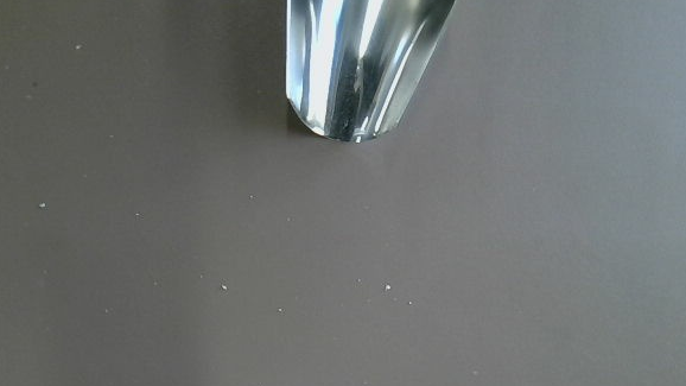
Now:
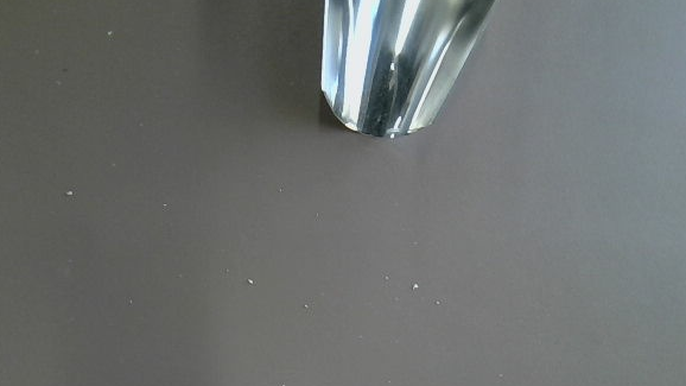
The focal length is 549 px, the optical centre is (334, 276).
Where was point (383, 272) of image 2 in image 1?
[356, 274]
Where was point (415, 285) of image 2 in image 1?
[388, 286]
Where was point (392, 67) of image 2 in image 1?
[357, 71]
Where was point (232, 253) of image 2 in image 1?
[205, 259]
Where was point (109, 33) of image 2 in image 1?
[77, 47]
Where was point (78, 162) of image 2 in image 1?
[51, 174]
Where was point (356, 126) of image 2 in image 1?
[323, 131]
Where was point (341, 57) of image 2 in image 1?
[305, 62]
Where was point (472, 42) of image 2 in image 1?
[434, 44]
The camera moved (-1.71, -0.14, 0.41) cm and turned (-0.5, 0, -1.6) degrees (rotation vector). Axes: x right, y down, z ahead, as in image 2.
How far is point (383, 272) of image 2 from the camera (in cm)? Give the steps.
Same point in image 1: (356, 274)
Lens distortion: small
With the camera's turn undone = (356, 274) rotated by (0.5, 0, 1.6) degrees = (356, 270)
Disparity in x = 356 - 383 = -27 px
Pixels from centre = 356 - 334 = 22 px
Depth = (focal length * move right - pixels from centre * move ahead) / disparity = (549 * (-1.71) - 22 * 0.41) / (-27) = (-938.79 - 9.02) / (-27) = -947.81 / (-27) = 35.1 cm
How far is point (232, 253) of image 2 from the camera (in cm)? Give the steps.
Same point in image 1: (205, 259)
Lens distortion: small
With the camera's turn undone = (205, 259) rotated by (0.5, 0, 1.6) degrees = (206, 251)
Disparity in x = 206 - 232 = -26 px
Pixels from centre = 206 - 334 = -128 px
Depth = (focal length * move right - pixels from centre * move ahead) / disparity = (549 * (-1.71) - (-128) * 0.41) / (-26) = (-938.79 - (-52.48)) / (-26) = -886.31 / (-26) = 34.1 cm
